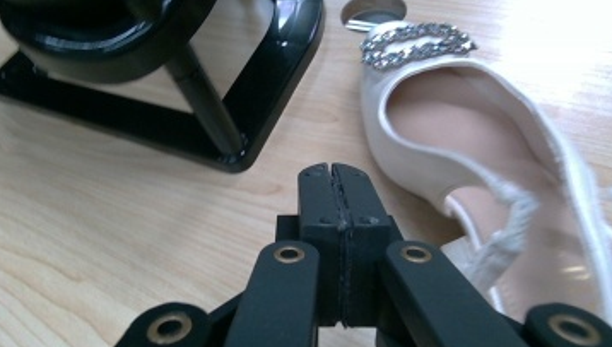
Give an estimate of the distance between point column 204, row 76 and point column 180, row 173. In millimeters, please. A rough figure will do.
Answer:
84
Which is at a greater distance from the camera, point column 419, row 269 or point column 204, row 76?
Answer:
point column 204, row 76
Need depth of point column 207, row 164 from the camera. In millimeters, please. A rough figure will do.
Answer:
234
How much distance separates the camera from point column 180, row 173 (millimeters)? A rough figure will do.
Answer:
240
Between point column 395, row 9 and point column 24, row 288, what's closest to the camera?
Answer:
point column 24, row 288
